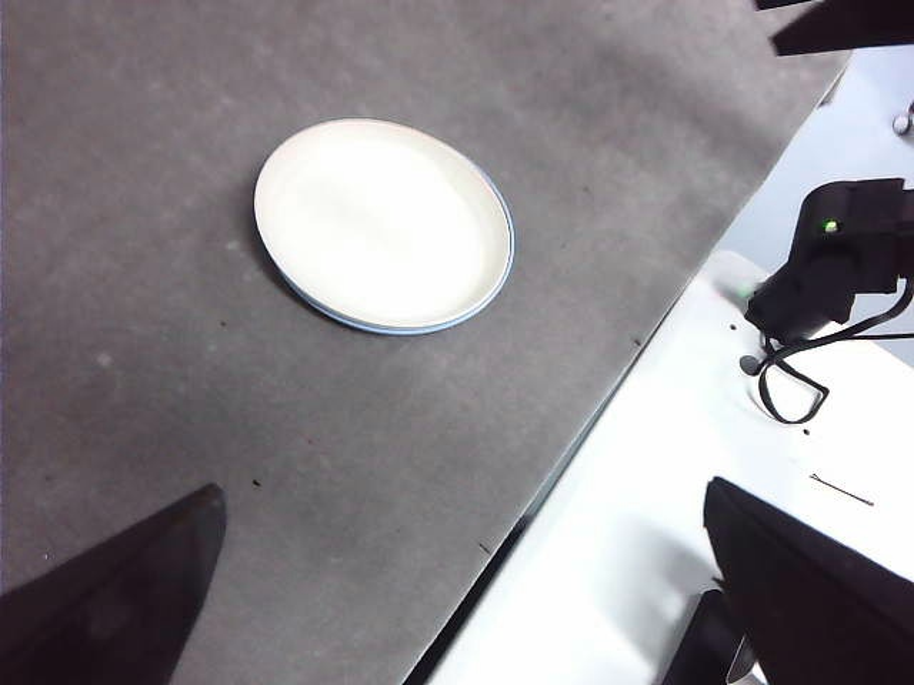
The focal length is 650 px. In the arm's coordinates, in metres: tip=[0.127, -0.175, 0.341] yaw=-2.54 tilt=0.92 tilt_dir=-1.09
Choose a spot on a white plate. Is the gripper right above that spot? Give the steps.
White plate: pixel (383, 223)
Spot straight below the gripper: (383, 669)
Offset right in the picture ≈ -0.025 m
Offset up in the picture ≈ 0.330 m
Picture right, in the arm's axes = (cos(yaw), sin(yaw)) = (cos(-2.54), sin(-2.54)) = (-0.824, -0.566)
Picture up, in the arm's axes = (-sin(yaw), cos(yaw)) = (0.566, -0.824)
Move = offset right × picture right + offset up × picture up = -0.025 × (-0.824, -0.566) + 0.330 × (0.566, -0.824) = (0.207, -0.258) m
Goal = tip + move = (0.127, -0.175) + (0.207, -0.258) = (0.334, -0.433) m
Length of the move = √(0.207² + (-0.258)²) = 0.331 m
Lined up (within 0.02 m)? 0.331 ≥ 0.02, so no
